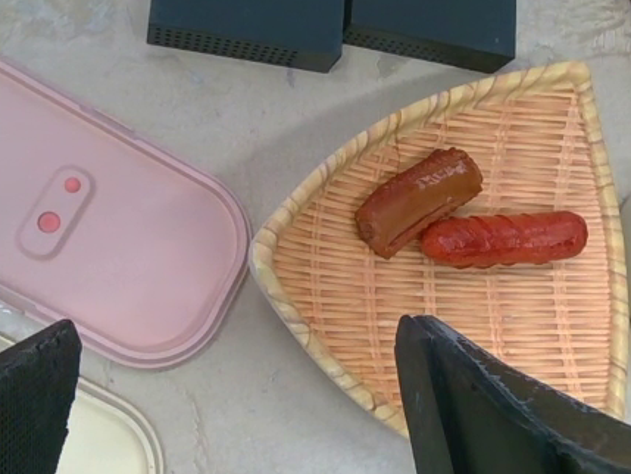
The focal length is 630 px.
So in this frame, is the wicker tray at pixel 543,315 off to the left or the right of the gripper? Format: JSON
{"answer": "right"}
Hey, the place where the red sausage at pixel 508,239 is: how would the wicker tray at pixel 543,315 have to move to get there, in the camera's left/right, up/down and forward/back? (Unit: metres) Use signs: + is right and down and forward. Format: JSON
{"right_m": -0.029, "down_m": -0.043, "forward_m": -0.024}
